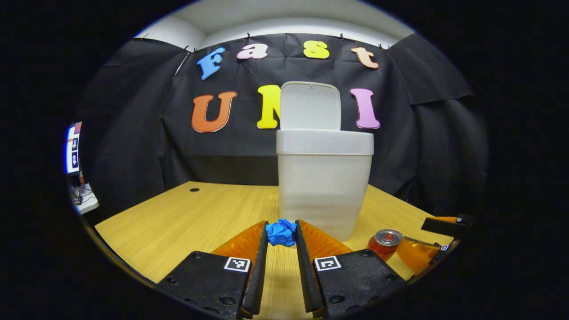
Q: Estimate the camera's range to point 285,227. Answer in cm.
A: Around 12.5 centimeters.
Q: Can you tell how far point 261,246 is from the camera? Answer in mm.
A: 89 millimeters from the camera.
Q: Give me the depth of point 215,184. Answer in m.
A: Looks like 0.694 meters.
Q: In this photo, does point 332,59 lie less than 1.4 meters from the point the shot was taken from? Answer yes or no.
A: yes
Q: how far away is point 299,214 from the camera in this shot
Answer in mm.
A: Roughly 240 millimeters.
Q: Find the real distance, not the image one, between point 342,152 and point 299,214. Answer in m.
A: I get 0.145 meters.
